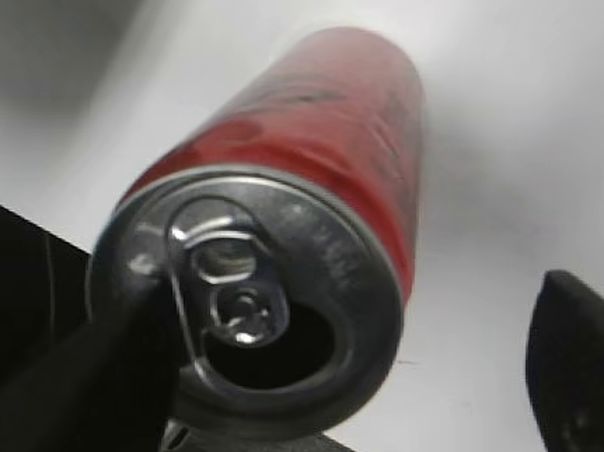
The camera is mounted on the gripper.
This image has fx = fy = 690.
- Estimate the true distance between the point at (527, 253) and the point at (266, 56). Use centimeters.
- I'd say 12.0 centimeters.
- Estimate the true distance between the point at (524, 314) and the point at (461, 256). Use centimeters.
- I'd say 3.5 centimeters.
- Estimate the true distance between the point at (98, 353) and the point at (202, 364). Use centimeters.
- I'd say 3.3 centimeters.
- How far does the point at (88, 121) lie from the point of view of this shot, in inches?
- 10.1 inches, roughly.
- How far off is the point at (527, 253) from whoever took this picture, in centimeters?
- Approximately 25.2 centimeters.
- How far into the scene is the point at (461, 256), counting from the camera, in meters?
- That's 0.257 meters.
